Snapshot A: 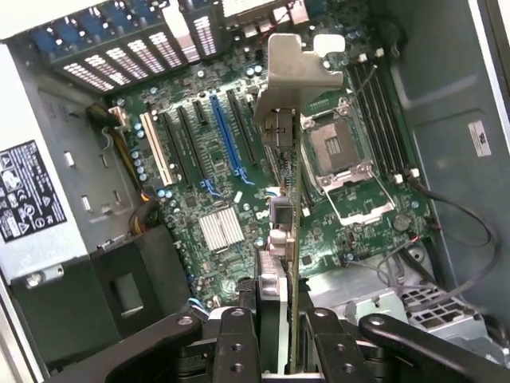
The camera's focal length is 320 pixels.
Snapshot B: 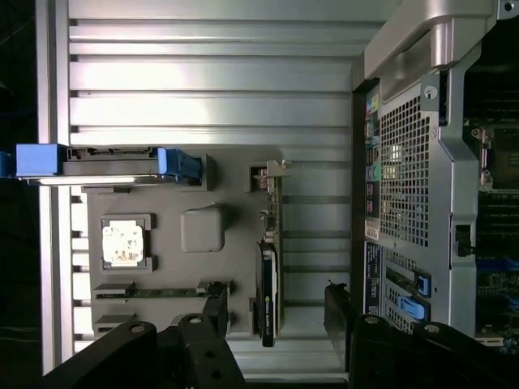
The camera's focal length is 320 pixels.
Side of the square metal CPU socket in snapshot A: right.
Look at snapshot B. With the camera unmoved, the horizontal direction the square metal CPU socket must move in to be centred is right.
